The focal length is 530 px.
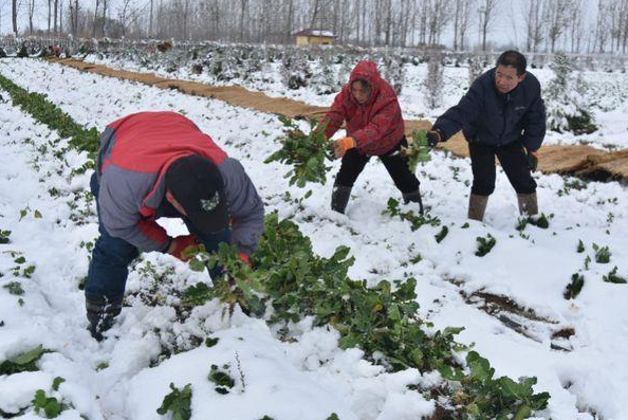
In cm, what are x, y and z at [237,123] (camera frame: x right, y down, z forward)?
(-136, -154, 949)

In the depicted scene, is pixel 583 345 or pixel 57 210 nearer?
pixel 583 345

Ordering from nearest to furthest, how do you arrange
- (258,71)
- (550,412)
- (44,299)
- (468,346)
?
(550,412) → (468,346) → (44,299) → (258,71)

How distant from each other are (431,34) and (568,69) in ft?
116

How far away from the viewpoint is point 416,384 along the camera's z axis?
105 inches

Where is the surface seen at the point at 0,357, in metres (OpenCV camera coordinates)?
(-1.66, 0.78, 2.83)

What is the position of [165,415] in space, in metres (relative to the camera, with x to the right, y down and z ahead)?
(-0.69, 0.96, 2.49)

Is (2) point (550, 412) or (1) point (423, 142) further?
(1) point (423, 142)

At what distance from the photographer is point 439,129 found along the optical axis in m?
4.62

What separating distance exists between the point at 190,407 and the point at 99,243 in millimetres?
1126

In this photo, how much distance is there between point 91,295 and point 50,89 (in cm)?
1543

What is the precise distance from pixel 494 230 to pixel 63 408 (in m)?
3.86

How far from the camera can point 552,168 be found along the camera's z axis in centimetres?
676

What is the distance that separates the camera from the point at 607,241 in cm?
463

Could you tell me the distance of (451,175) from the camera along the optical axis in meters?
6.55

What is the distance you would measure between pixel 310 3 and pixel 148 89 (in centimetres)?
4794

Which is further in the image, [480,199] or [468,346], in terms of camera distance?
[480,199]

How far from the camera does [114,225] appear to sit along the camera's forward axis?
2.72 m

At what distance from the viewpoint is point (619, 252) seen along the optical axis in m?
4.38

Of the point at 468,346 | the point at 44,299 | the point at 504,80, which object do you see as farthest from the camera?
the point at 504,80

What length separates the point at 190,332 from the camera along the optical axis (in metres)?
3.23

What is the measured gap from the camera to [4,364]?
2.80 meters

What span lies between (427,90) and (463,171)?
959cm
